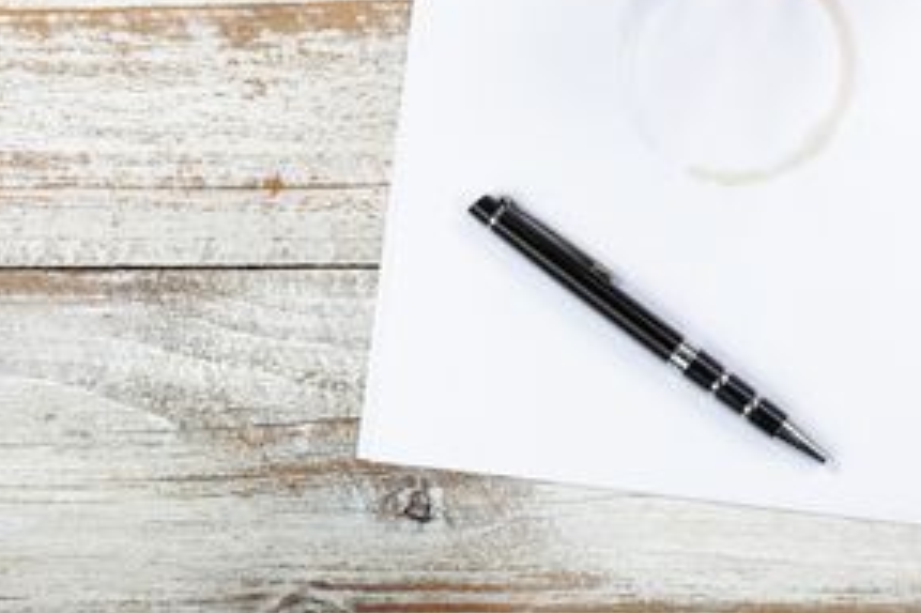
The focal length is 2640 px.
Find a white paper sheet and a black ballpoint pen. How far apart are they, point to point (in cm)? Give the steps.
White paper sheet: pixel (720, 104), depth ≈ 83.4 cm
Black ballpoint pen: pixel (636, 319), depth ≈ 82.0 cm
Gap in the image plane ≈ 7.1 cm
Depth gap = 83.4 - 82.0 = 1.4 cm
Distance = √(gap in the image plane² + depth gap²) = √(7.1² + 1.4²) = 7.2 cm
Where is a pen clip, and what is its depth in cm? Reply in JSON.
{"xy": [553, 242], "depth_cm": 82.4}
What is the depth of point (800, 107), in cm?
83.0
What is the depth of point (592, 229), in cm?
83.1
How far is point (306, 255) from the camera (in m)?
0.848
